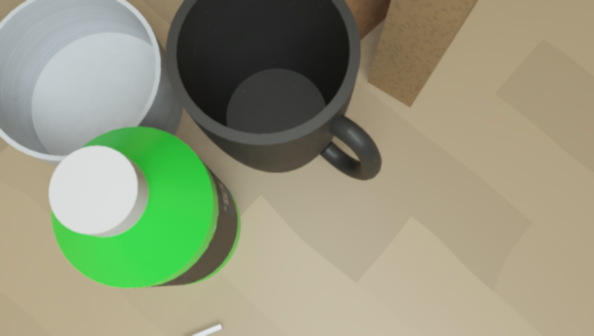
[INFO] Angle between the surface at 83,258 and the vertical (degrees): 37
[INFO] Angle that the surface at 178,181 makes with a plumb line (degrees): 37
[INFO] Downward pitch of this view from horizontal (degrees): 79
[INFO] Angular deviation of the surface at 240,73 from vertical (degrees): 9
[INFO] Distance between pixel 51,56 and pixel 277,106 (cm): 14.0
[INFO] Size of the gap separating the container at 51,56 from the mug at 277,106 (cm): 1.7
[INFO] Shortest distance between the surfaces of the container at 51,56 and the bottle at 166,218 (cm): 0.9
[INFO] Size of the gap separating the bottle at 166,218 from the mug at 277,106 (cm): 0.9
